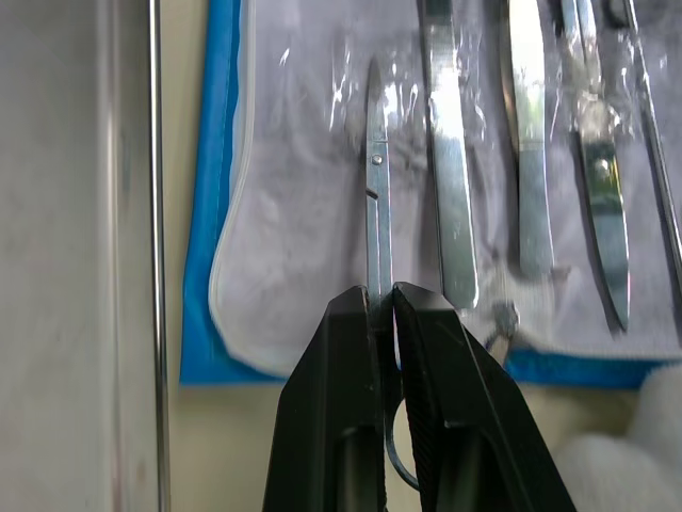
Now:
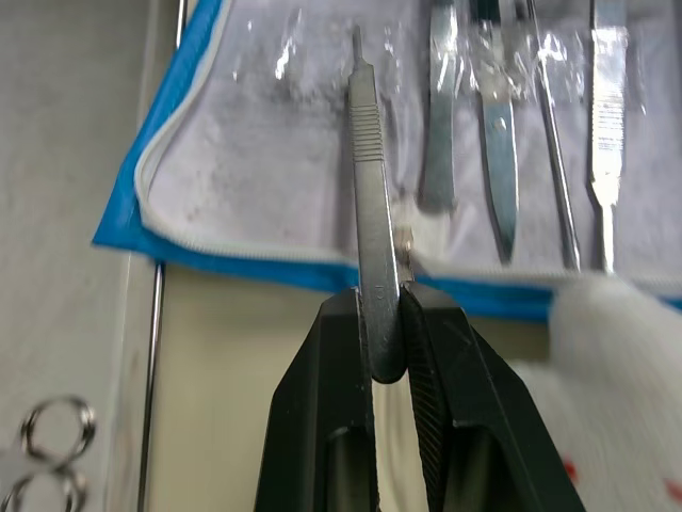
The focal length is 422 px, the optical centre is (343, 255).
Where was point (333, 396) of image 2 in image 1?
on the gripper
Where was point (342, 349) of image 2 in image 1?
on the gripper
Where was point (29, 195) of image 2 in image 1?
out of view
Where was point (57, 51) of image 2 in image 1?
out of view
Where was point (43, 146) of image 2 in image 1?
out of view
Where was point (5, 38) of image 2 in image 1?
out of view
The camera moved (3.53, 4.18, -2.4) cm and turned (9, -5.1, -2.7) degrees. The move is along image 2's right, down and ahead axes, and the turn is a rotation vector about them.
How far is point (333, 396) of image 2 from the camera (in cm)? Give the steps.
Same point in image 1: it moves with the camera, so can't triangulate
Estimated depth ≈ 6.2 cm
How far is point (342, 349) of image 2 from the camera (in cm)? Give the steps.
Same point in image 1: it moves with the camera, so can't triangulate
Estimated depth ≈ 7.0 cm
